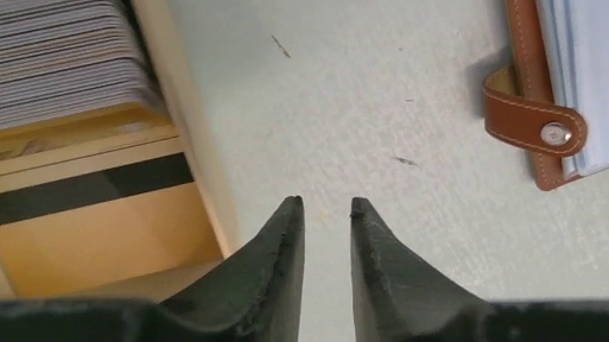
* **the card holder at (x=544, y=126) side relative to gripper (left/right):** right
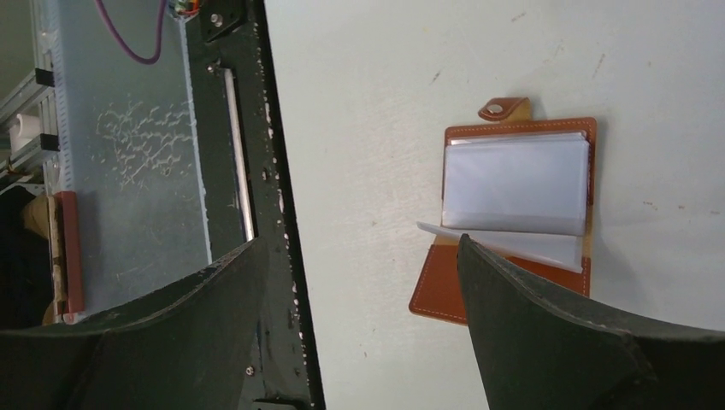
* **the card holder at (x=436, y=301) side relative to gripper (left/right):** right
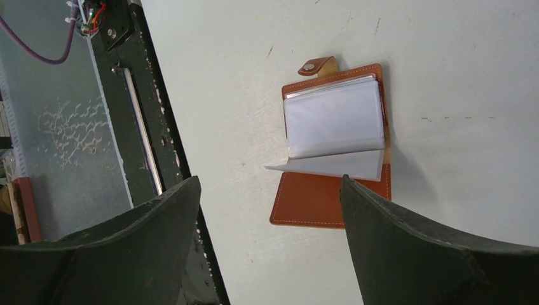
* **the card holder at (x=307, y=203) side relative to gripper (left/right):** right
